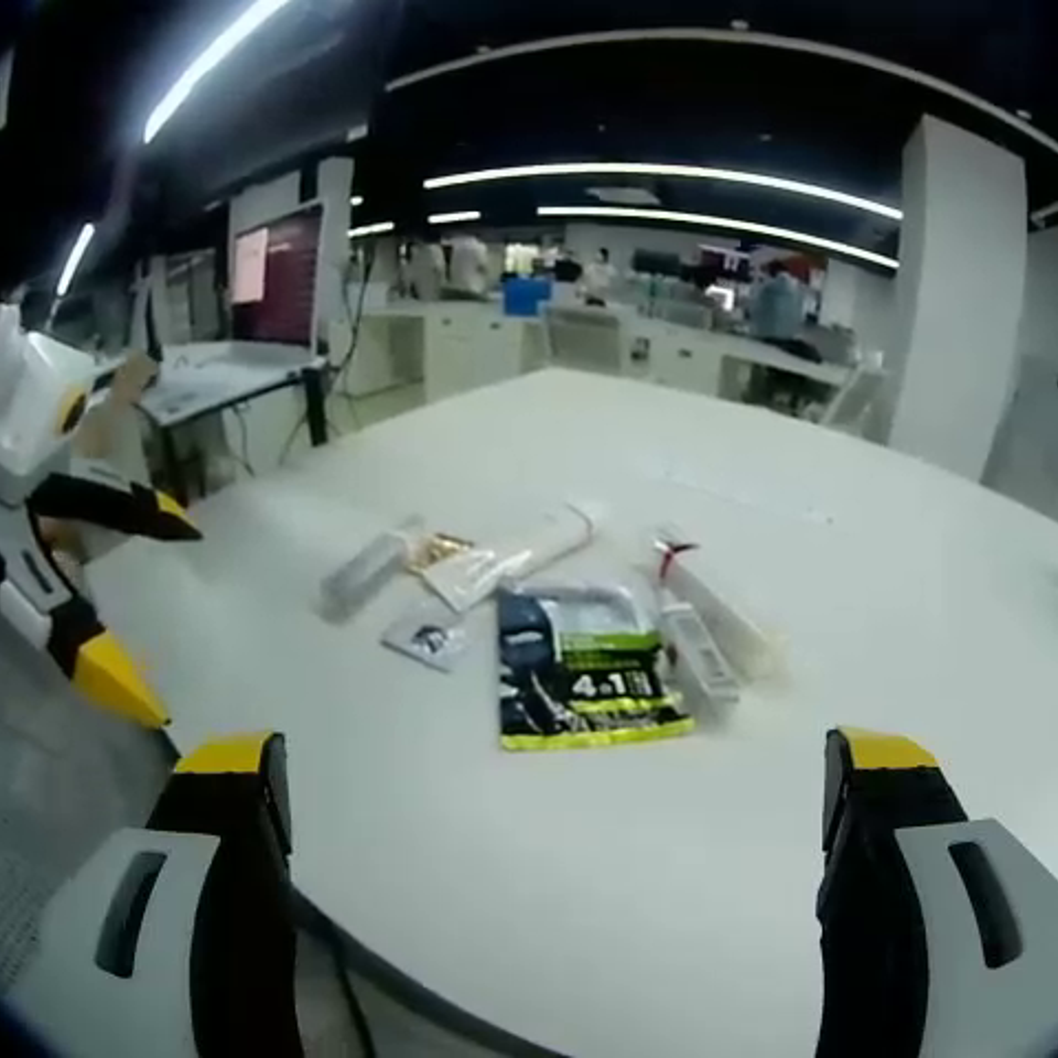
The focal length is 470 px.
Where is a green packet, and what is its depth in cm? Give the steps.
Position in the image: (580, 682)
Endpoints: (501, 670), (659, 665)
Apparent size = sqrt((659 - 501)^2 + (670 - 665)^2) = 158 px
Actual size: about 11.0 cm
Depth = focal length * actual size / apparent size = 470 * 11.0 / 158 = 32.7 cm
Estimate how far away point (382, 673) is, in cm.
29.5
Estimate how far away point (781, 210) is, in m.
3.59
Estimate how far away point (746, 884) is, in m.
0.17
